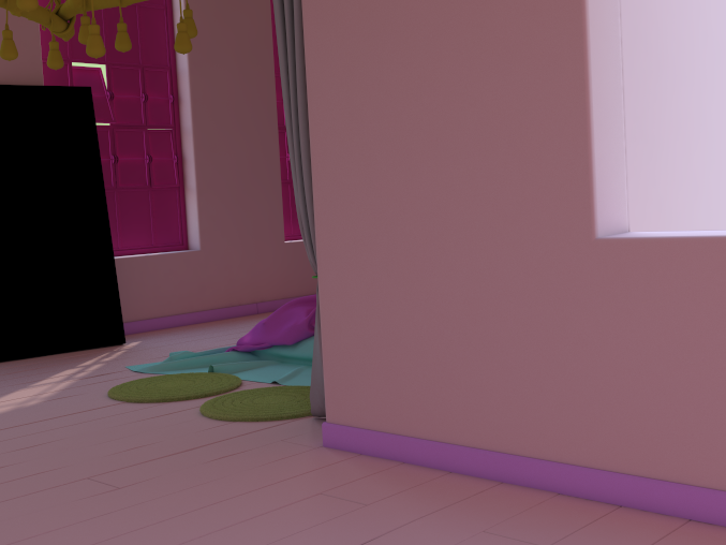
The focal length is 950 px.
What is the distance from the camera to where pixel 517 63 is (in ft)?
11.2

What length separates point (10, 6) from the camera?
5599 mm

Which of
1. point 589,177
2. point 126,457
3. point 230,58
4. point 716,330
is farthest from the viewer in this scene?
point 230,58

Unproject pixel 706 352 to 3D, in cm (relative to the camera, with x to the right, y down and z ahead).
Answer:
(110, 26, 303)

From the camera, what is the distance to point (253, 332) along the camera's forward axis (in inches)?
273

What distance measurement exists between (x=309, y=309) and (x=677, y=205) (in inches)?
129

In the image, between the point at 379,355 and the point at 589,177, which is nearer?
the point at 589,177

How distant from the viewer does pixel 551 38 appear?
10.9 feet

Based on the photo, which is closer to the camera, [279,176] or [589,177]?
[589,177]

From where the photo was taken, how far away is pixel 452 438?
12.5ft

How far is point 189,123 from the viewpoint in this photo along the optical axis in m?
9.24

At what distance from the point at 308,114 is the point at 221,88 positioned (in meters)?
5.49

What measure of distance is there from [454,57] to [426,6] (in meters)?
0.25

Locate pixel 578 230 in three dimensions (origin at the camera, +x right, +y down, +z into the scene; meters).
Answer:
(0.75, -0.15, 3.31)

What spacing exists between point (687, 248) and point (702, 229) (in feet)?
3.62

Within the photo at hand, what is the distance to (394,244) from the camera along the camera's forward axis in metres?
3.92

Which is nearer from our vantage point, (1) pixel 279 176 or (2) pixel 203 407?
(2) pixel 203 407

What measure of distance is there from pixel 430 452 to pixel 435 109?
54.1 inches

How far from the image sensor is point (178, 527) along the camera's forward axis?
334cm

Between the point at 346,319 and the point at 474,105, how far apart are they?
113 cm

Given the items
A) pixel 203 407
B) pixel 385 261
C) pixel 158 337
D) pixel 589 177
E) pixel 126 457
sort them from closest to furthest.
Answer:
pixel 589 177 < pixel 385 261 < pixel 126 457 < pixel 203 407 < pixel 158 337

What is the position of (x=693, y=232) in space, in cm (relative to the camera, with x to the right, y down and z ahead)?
(112, -14, 320)

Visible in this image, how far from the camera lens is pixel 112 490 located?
384 cm
